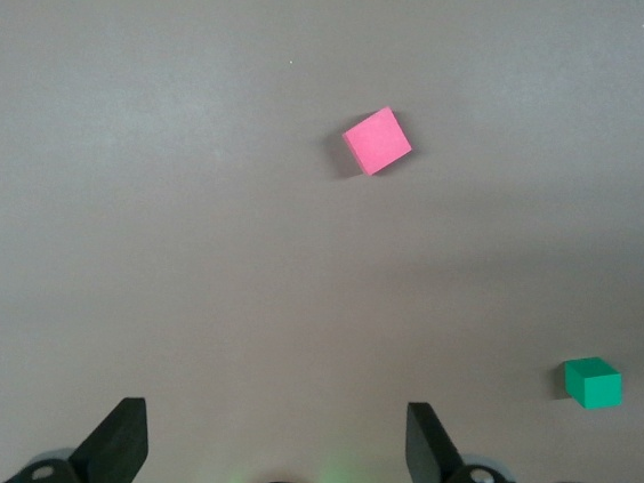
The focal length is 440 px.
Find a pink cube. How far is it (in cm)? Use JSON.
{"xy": [376, 141], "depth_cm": 53.0}
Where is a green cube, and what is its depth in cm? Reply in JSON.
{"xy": [592, 379], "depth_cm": 60.4}
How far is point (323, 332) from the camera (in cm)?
64.9
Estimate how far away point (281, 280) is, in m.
0.63
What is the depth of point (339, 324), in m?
0.65
